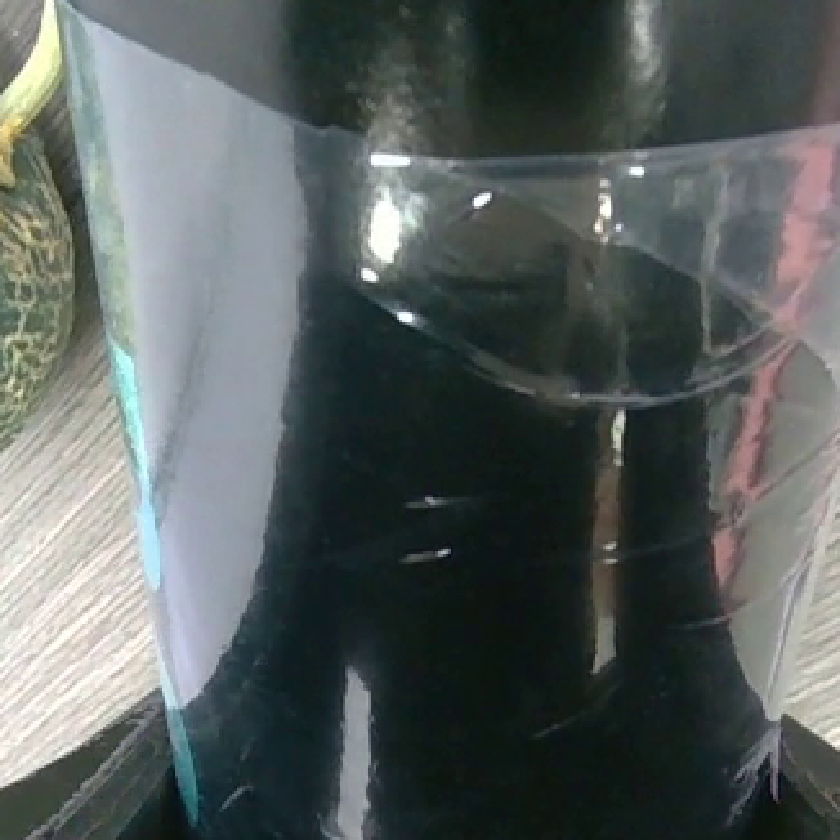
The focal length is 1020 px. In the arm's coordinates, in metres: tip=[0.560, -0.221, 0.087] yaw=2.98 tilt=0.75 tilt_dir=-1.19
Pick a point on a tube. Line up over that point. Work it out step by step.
Tube: pixel (498, 251)
Where the gripper would land: (602, 588)
Gap right in the image ≈ 0.036 m, after correcting for the viewing angle (in raw pixels, the point is left of the landing spot)
Gap up in the image ≈ 0.058 m
Image right, in the arm's axes = (cos(yaw), sin(yaw)) = (cos(2.98), sin(2.98)) = (-0.987, 0.161)
Image up, in the arm's axes = (-sin(yaw), cos(yaw)) = (-0.161, -0.987)
Move = gap right × image right + gap up × image up = 0.036 × (-0.987, 0.161) + 0.058 × (-0.161, -0.987) = (-0.045, -0.051) m
Target = tip + move = (0.560, -0.221) + (-0.045, -0.051) = (0.515, -0.272) m
Length of the move = √((-0.045)² + (-0.051)²) = 0.068 m
Already lined up (within 0.02 m)? 0.068 ≥ 0.02, so no
